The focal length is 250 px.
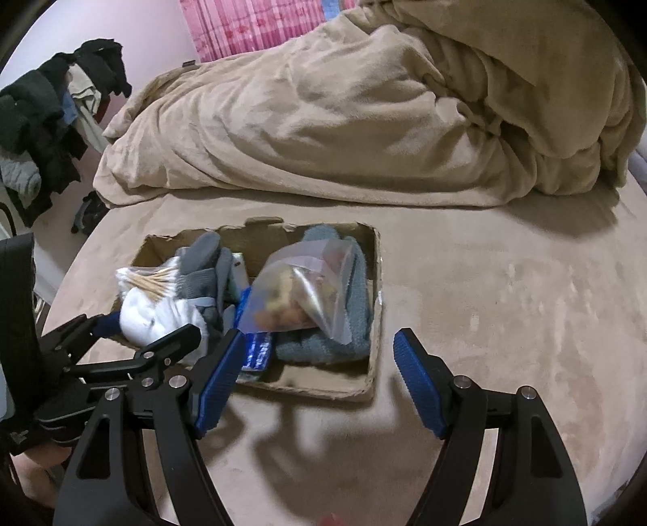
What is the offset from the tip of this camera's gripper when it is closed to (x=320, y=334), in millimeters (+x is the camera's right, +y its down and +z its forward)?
(-1, 8, 26)

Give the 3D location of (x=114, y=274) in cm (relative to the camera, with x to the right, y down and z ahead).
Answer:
(-35.0, 1.4, 31.8)

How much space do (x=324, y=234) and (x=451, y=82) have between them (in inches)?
10.31

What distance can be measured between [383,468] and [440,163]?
1.010 feet

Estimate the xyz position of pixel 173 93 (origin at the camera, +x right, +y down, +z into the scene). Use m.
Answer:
(-0.327, -0.385, 0.385)

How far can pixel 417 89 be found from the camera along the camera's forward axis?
212 millimetres

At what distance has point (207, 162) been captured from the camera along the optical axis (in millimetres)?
334

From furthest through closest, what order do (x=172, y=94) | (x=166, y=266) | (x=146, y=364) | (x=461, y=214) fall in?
(x=172, y=94) > (x=461, y=214) > (x=166, y=266) > (x=146, y=364)

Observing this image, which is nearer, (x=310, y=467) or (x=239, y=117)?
(x=310, y=467)

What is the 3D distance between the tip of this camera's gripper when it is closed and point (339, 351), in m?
0.027

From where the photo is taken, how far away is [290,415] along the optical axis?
0.555 feet

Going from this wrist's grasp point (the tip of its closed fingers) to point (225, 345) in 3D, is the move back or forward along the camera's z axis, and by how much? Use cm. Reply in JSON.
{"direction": "back", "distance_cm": 3.0}

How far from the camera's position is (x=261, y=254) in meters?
0.228

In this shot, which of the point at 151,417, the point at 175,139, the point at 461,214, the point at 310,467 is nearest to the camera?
the point at 151,417

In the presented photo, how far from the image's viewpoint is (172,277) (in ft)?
0.650

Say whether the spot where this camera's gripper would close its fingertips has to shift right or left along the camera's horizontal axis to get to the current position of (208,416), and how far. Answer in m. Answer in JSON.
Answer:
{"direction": "left", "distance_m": 0.038}

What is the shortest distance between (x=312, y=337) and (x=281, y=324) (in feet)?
0.073

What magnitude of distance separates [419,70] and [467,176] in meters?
0.144

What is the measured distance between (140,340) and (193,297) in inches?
2.41

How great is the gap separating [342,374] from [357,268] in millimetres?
86

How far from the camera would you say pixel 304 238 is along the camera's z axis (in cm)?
18.7

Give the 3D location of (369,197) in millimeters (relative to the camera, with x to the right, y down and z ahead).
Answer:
(61, -84, 294)

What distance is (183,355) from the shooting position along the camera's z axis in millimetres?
133

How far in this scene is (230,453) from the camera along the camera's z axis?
0.499 ft

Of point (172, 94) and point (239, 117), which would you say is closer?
point (239, 117)

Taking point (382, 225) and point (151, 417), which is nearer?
point (151, 417)

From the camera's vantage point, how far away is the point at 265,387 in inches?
5.14
